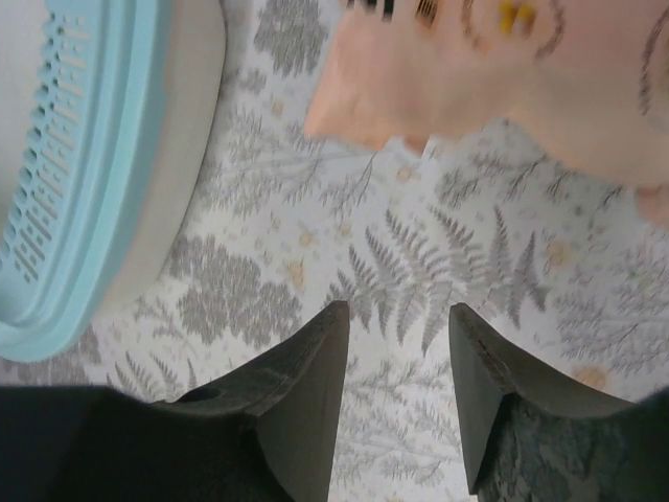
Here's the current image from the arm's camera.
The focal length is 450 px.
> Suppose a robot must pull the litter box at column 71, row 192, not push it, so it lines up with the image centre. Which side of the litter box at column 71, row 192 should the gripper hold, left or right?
right
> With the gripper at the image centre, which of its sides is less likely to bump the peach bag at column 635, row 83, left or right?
left
